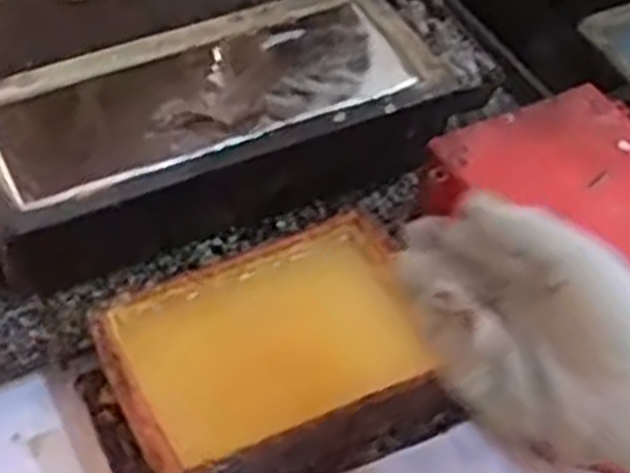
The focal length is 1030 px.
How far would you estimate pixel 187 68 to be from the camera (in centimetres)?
73.4

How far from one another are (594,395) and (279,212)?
1.205ft

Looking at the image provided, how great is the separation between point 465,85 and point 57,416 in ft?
1.20

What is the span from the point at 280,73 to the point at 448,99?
120 mm

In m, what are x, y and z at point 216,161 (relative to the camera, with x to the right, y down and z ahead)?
(-0.065, -0.049, 0.678)

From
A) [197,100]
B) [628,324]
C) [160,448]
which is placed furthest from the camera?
[197,100]

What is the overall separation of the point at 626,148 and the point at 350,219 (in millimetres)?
181

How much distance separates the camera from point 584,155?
0.67 m

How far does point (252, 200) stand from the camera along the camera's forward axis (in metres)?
0.75

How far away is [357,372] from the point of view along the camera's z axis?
66.1 cm

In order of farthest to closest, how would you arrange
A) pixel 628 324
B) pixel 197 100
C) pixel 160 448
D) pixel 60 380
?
pixel 197 100
pixel 60 380
pixel 160 448
pixel 628 324

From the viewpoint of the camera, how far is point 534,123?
26.89 inches

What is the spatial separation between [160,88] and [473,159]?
0.736 feet

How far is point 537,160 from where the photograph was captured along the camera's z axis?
66.6cm

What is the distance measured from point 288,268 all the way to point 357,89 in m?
0.14

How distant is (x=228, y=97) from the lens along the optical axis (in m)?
0.72

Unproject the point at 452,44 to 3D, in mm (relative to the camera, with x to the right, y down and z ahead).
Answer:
(101, -142, 777)

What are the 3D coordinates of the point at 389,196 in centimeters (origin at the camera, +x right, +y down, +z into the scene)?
(5.6, -3.0, 78.5)

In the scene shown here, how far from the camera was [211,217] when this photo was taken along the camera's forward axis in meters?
0.74

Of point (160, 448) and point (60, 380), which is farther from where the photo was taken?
point (60, 380)

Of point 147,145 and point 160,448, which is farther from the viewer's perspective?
point 147,145

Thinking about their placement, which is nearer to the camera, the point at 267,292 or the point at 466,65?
the point at 267,292

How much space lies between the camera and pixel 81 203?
65.0 centimetres
